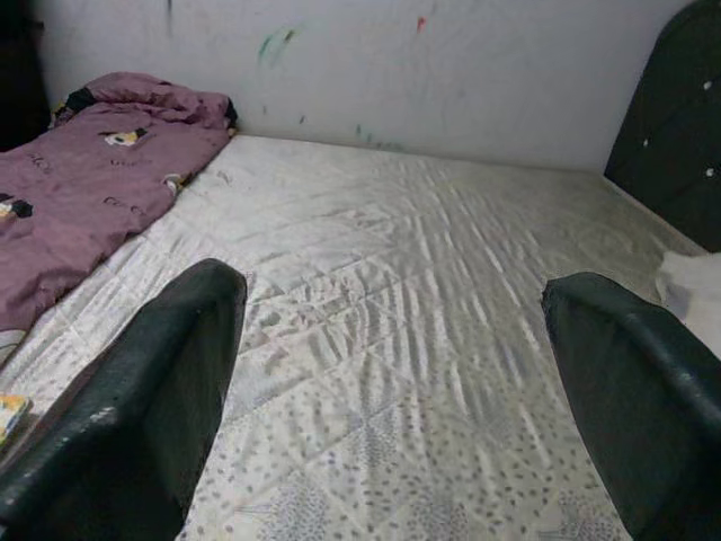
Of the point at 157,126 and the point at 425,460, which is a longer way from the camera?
point at 157,126
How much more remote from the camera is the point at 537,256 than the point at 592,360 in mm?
902
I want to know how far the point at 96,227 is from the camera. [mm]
819
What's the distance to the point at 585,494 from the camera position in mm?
506
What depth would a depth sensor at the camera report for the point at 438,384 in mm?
620
